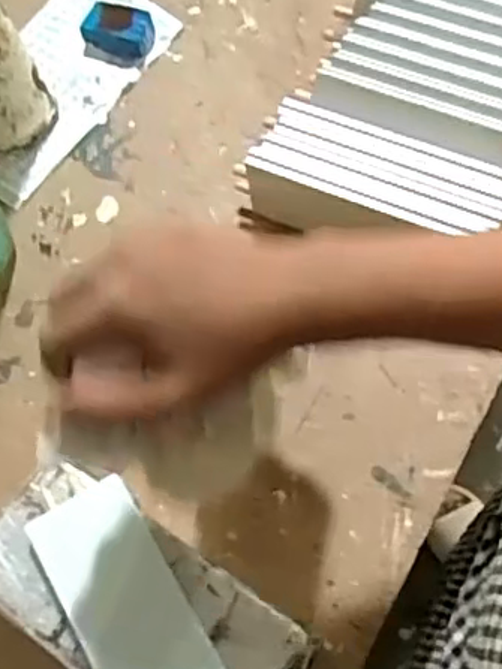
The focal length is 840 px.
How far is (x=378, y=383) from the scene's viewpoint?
603mm

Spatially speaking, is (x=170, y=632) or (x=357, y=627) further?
(x=357, y=627)

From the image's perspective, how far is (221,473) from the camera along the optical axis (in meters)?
0.426

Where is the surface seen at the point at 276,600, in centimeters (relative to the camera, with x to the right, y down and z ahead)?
(1.7, 17.6, 54.3)

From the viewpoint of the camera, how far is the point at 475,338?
0.416 meters

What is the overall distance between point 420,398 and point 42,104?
0.396m

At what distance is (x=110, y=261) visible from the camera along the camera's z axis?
14.84 inches

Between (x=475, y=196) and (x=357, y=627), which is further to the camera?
(x=475, y=196)

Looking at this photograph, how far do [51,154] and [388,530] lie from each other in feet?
1.393

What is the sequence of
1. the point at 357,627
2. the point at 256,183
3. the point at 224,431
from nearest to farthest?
1. the point at 224,431
2. the point at 357,627
3. the point at 256,183

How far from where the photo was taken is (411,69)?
65.5cm

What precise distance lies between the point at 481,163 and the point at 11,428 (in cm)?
38.6

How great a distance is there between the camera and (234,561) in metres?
0.554

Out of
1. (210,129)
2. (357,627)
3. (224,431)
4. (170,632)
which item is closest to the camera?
(224,431)

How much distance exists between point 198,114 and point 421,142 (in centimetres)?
21.0

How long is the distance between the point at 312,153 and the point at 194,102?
0.161 metres

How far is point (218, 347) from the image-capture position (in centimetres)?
38.1

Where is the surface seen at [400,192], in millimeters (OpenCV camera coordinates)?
(104, -98, 597)

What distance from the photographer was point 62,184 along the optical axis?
70.9 centimetres

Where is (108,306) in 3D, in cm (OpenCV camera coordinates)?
(-6.3, -1.2, 37.3)

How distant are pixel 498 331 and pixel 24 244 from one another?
417 millimetres

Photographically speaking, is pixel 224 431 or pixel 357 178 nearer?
pixel 224 431

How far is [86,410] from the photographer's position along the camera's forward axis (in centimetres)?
38.0
